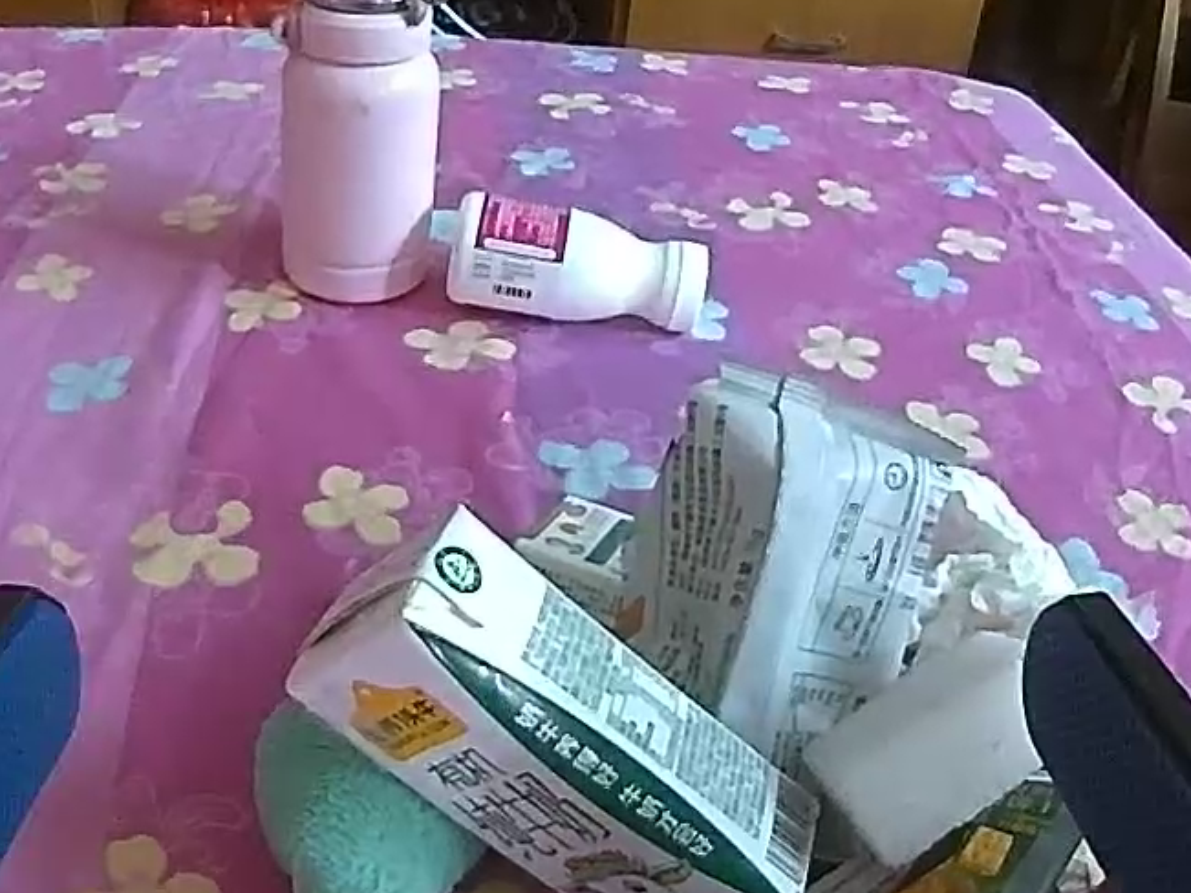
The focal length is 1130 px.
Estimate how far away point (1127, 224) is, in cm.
65.7
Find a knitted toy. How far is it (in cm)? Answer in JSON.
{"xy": [366, 840], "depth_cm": 22.2}
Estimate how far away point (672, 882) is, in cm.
22.4
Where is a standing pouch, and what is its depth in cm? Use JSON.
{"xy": [807, 548], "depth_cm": 27.4}
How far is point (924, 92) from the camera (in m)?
0.821
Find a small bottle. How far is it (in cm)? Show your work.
Pixel: (579, 266)
Endpoints: (443, 244), (704, 292)
Span in the image = sqrt((704 - 443)^2 + (292 - 244)^2) = 265 px
True span: about 11.3 cm
Distance = focal length * true span / span in the image = 1130 * 11.3 / 265 = 48.2 cm
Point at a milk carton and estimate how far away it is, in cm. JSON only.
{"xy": [569, 731], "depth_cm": 21.4}
